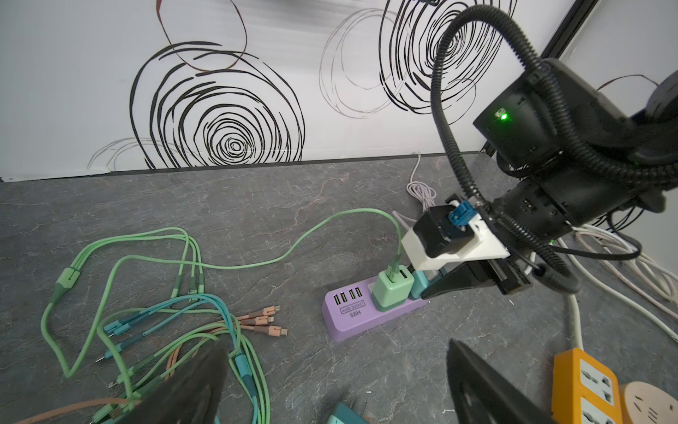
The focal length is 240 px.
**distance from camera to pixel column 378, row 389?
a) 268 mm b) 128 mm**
a

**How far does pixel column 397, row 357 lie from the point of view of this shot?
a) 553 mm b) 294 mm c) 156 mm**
b

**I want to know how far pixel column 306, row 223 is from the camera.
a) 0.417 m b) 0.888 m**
a

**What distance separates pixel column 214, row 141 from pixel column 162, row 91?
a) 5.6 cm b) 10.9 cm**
b

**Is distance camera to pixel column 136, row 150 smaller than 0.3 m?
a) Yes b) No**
b

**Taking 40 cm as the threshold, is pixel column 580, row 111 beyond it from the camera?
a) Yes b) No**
b

